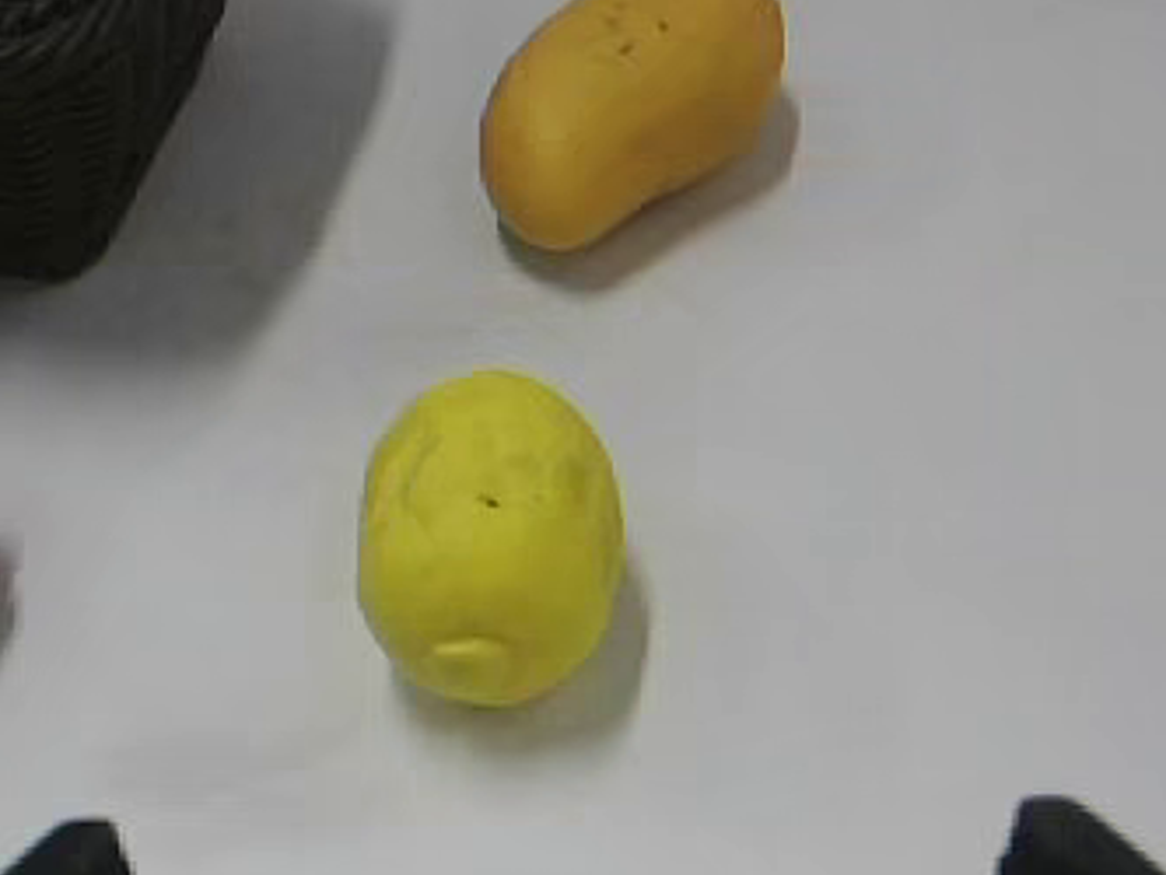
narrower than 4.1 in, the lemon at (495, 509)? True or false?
true
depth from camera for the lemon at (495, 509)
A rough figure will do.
Estimated at 34 cm.
